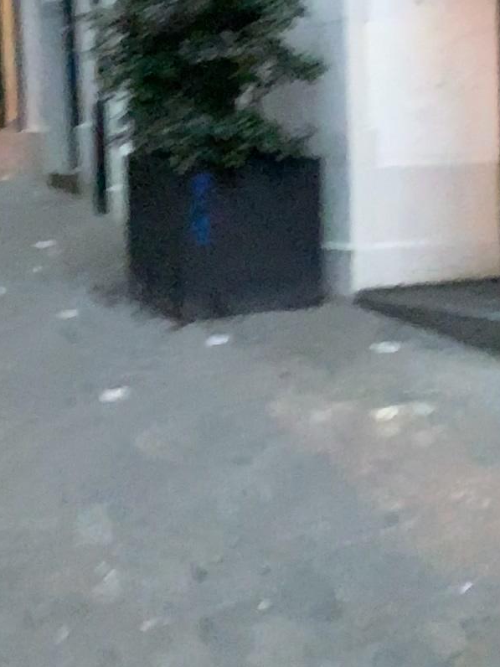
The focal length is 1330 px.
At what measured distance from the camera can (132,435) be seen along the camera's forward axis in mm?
3732

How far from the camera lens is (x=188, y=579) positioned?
285 cm

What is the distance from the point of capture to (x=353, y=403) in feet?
12.8

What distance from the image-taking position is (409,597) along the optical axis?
107 inches

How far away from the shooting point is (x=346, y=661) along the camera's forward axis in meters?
2.49

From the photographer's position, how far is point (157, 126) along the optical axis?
4.99m

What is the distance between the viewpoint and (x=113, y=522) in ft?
10.4
